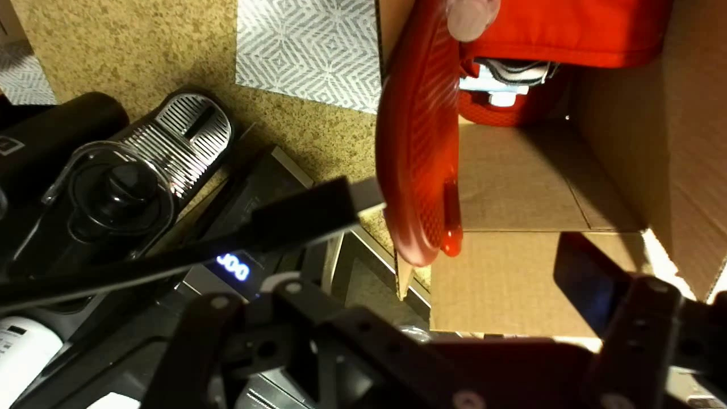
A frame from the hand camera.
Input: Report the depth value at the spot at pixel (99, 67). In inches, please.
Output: 22.0 in, roughly.
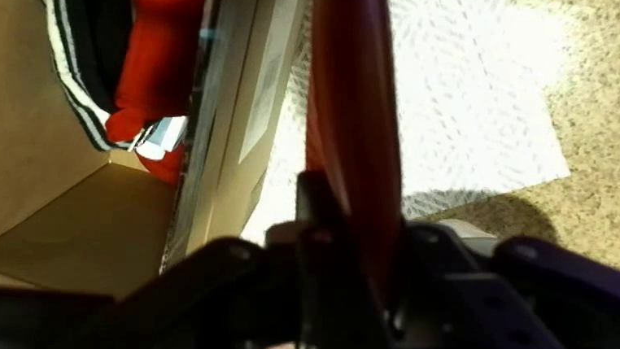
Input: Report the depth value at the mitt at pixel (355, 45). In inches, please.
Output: 5.5 in, roughly.
